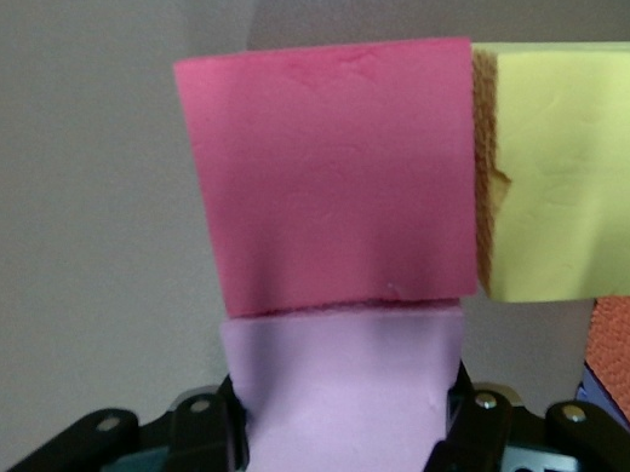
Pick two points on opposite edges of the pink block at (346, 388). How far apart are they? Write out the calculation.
Physical size: about 5.5 cm
Edge pixels: (234, 388), (450, 388)
Size in pixels = 450 - 234 = 216 px
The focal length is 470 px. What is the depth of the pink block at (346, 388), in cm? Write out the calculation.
Depth = focal length * physical size / size in pixels = 470 * 5.5 / 216 = 12.0 cm
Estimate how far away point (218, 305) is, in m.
0.176
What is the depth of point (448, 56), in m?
0.091
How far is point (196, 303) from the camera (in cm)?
17.6
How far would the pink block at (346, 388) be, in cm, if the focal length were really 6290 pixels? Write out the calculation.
Depth = focal length * physical size / size in pixels = 6290 * 5.5 / 216 = 160.2 cm
